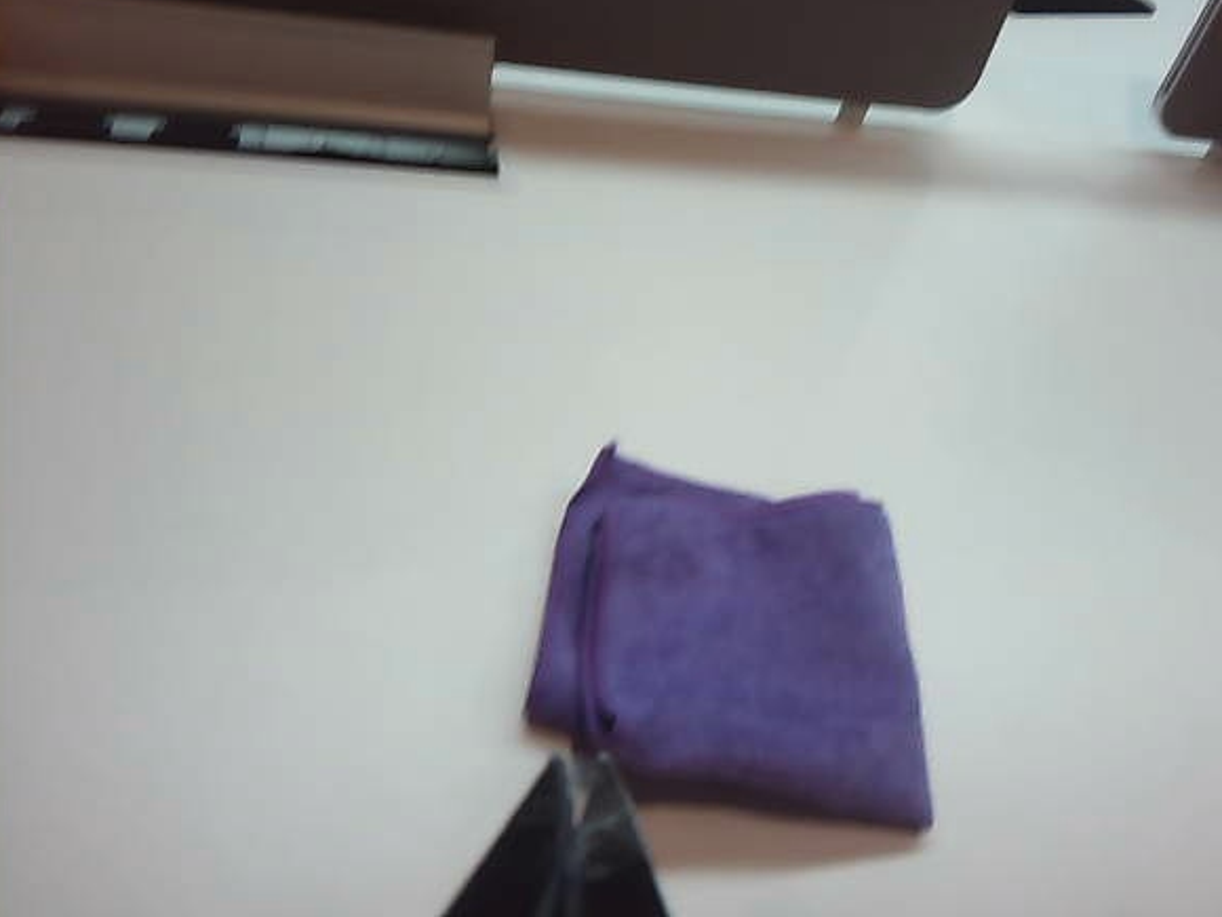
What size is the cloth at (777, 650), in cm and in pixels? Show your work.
Real size ≈ 15.6 cm
Opposite edges: (545, 607), (918, 677)
Size in the image = √((918 - 545)² + (677 - 607)²) = 380 px
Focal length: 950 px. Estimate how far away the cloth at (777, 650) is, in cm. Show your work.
Depth = focal length × real size / size in the image = 950 × 15.6 / 380 = 39.0 cm
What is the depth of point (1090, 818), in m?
0.387
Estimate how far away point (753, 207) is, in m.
0.700
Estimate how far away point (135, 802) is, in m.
0.320
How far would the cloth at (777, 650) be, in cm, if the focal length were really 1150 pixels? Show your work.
Depth = focal length × real size / size in the image = 1150 × 15.6 / 380 = 47.2 cm
